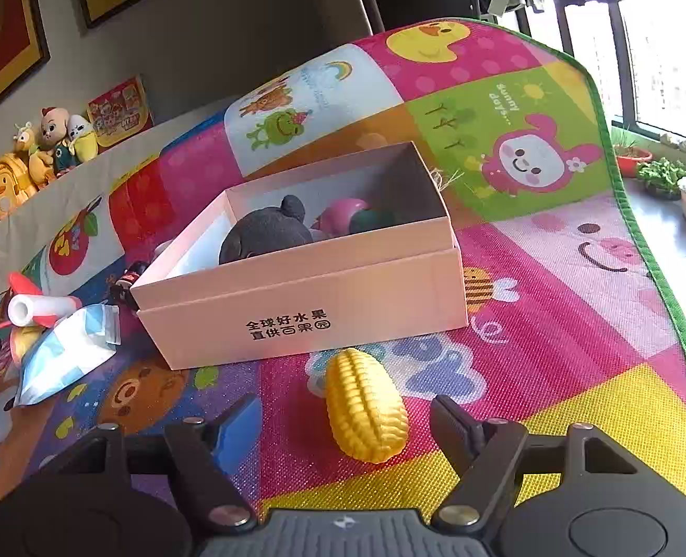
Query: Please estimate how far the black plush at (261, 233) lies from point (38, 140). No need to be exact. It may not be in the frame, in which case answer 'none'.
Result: 1569 mm
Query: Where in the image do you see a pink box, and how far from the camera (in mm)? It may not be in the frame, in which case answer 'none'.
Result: (303, 317), 216 mm
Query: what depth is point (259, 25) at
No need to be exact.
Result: 1049 mm
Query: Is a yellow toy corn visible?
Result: yes
